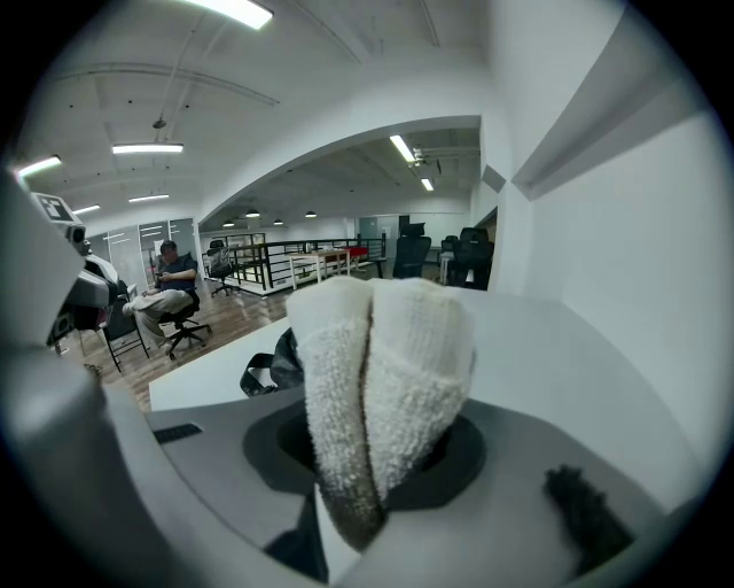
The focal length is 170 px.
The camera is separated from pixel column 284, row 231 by 179.4 in.
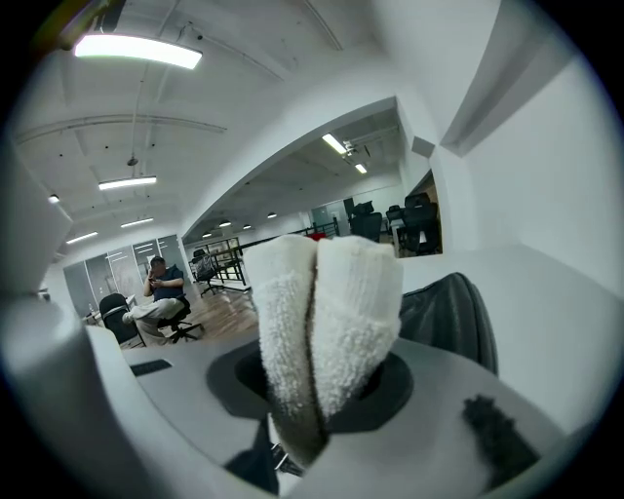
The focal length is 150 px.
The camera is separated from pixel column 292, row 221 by 180.2 in.
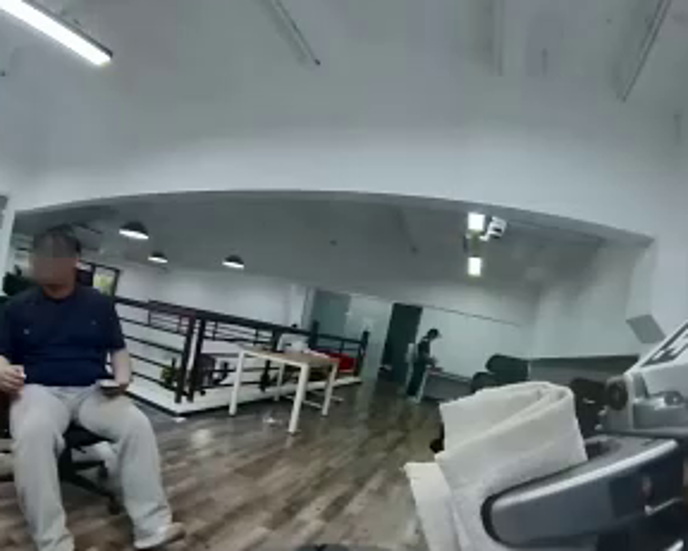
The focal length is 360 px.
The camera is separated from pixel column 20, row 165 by 171.4 in.
